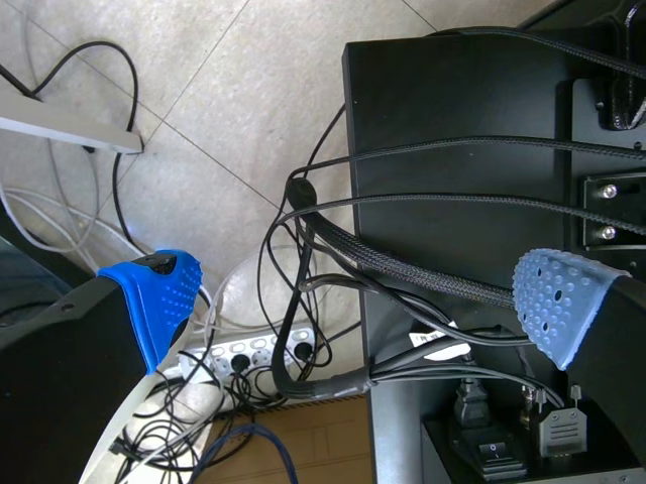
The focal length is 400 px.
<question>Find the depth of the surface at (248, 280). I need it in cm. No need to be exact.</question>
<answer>81cm</answer>
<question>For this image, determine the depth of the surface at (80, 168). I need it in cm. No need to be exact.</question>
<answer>76cm</answer>
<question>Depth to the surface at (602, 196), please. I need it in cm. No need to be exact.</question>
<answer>28cm</answer>
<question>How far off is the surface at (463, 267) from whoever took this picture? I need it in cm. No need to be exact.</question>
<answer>31cm</answer>
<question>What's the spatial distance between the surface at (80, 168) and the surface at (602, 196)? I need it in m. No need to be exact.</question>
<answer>0.83m</answer>
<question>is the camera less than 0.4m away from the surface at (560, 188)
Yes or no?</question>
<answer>yes</answer>
